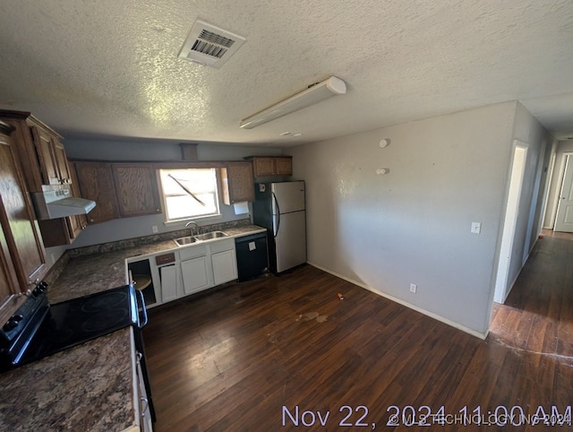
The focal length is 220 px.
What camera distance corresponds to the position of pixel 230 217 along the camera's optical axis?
165 inches

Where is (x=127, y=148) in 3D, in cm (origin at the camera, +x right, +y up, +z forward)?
(-230, 98, 315)

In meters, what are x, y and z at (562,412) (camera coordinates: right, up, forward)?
(2.03, -1.45, 1.61)

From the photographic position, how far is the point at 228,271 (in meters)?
3.64

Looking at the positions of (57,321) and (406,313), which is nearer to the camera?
(57,321)

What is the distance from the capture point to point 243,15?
0.78 meters

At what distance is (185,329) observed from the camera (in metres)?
2.70

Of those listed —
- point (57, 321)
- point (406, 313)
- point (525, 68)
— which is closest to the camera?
point (525, 68)

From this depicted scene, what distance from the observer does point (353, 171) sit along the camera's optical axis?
3352mm

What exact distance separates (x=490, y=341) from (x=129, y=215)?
458 centimetres

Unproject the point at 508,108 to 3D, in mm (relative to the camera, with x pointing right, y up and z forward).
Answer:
(1962, 947, 1930)

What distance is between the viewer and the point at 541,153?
10.9ft

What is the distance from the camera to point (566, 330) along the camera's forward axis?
2385 millimetres

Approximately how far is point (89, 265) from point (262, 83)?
2888 millimetres

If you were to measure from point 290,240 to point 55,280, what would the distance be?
3.10 meters

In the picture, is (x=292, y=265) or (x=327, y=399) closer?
(x=327, y=399)

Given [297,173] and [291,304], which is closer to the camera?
[291,304]

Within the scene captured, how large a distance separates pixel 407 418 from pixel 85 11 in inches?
112

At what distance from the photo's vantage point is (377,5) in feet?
2.49

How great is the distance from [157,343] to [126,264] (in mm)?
984

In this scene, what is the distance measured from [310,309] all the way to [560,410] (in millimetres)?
2185

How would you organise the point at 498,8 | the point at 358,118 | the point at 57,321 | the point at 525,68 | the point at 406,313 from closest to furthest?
the point at 498,8 < the point at 525,68 < the point at 57,321 < the point at 358,118 < the point at 406,313

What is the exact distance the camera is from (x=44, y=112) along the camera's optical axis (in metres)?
1.71
